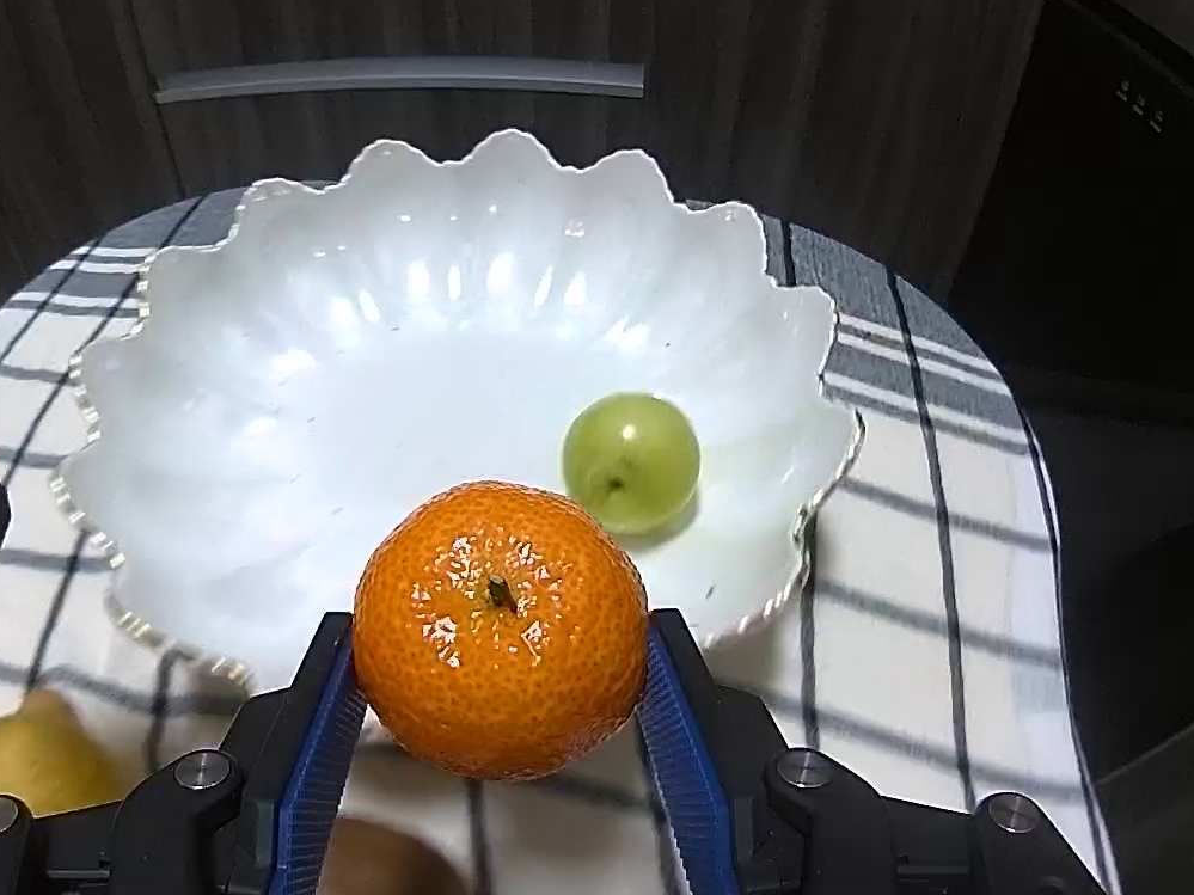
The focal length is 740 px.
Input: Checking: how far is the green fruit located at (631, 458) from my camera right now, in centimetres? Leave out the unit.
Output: 24.1
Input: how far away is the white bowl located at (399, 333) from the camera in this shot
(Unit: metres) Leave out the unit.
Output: 0.343
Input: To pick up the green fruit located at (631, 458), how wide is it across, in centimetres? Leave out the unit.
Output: 4.7
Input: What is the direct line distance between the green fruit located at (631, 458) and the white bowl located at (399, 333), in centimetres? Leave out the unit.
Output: 14.7
